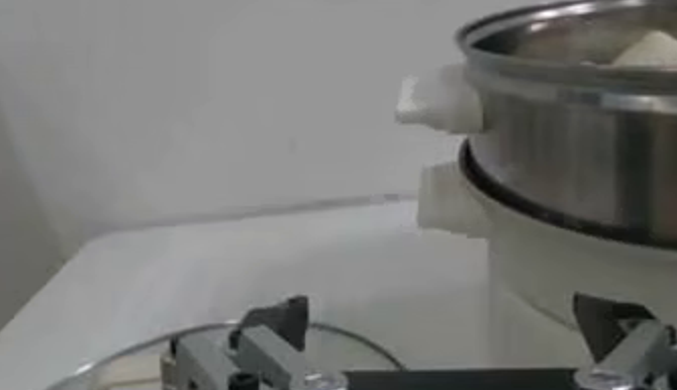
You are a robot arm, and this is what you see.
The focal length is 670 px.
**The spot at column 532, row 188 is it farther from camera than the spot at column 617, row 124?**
yes

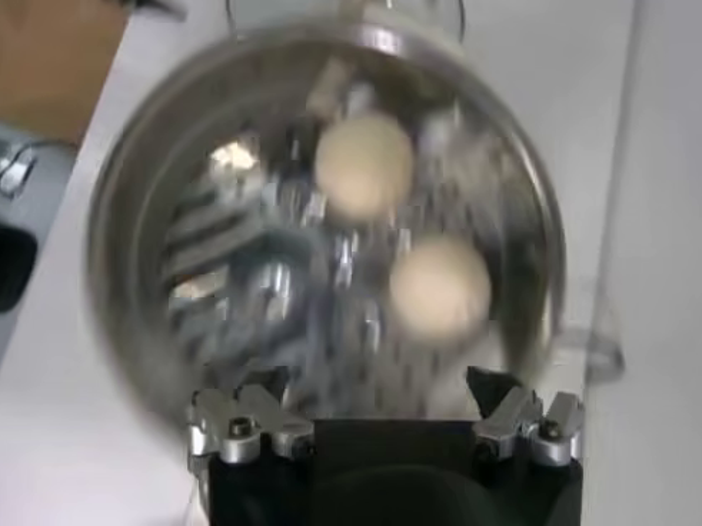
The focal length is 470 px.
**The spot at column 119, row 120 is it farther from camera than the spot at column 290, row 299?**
yes

